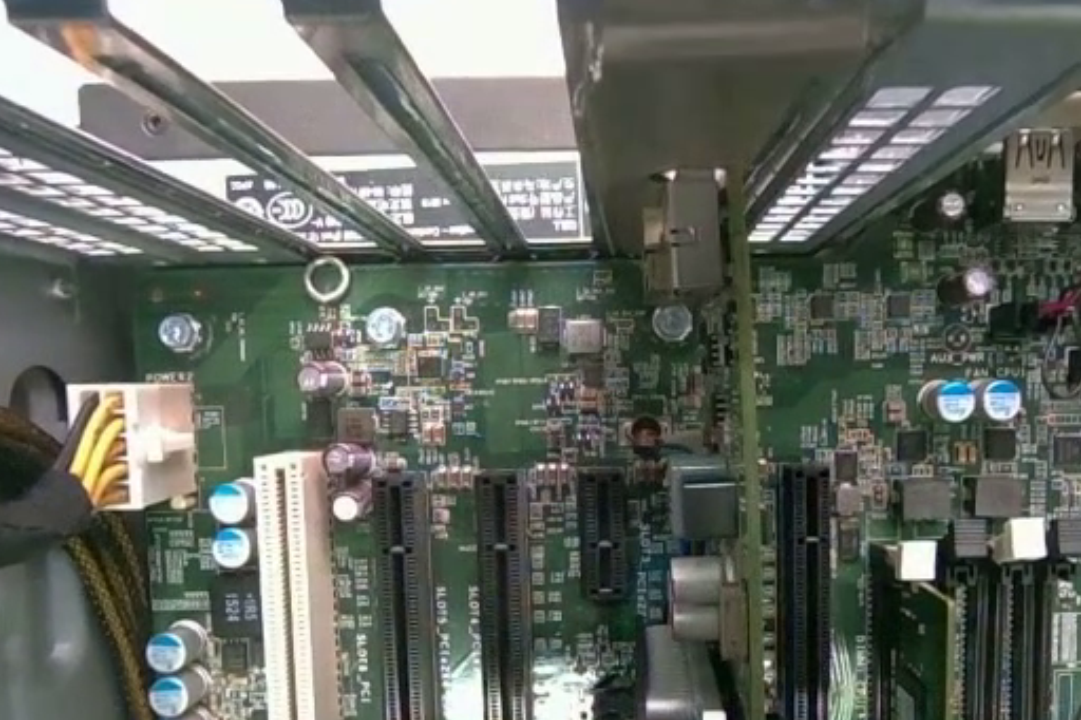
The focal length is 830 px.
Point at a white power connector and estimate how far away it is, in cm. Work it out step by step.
Location: (157, 410)
Endpoints: (130, 385), (134, 510)
Size in pixels = sqrt((134 - 130)**2 + (510 - 385)**2) = 125 px
True size ~ 2.2 cm
Distance = focal length * true size / size in pixels = 830 * 2.2 / 125 = 14.6 cm
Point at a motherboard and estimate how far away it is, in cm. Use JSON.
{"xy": [1039, 533], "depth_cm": 15.7}
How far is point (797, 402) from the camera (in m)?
0.172
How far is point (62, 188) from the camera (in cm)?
10.7
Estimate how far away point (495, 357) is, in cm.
17.0
